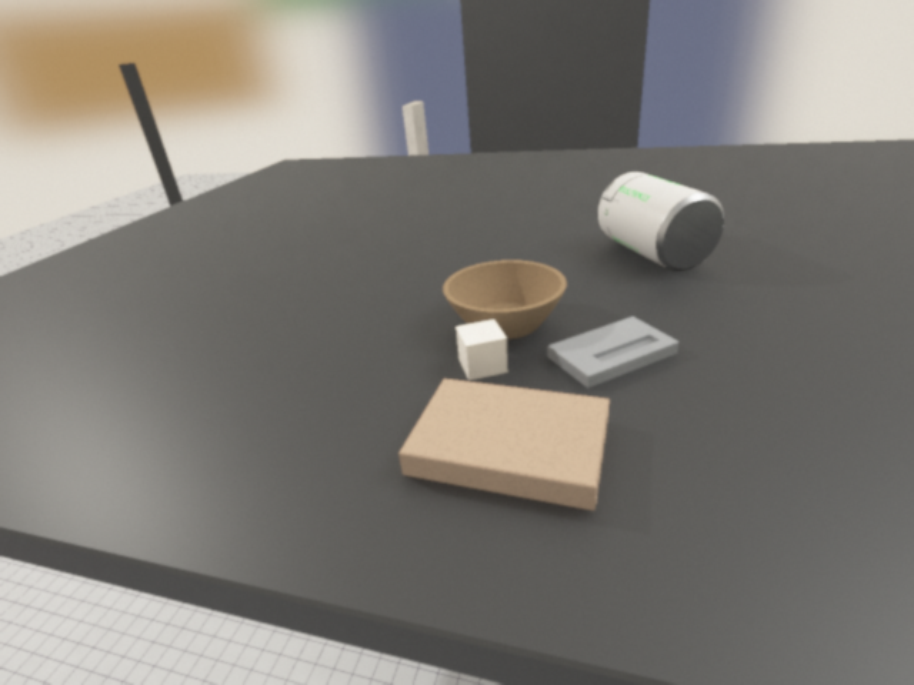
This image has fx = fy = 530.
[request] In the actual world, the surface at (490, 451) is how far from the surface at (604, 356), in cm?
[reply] Approximately 13.8 centimeters
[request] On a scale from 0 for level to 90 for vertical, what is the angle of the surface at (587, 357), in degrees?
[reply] Approximately 1°
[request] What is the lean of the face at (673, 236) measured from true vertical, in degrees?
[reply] Approximately 0°
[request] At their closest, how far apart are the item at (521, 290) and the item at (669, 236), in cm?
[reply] Approximately 10.9 centimeters
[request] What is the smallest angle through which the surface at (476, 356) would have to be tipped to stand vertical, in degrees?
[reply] Approximately 0°
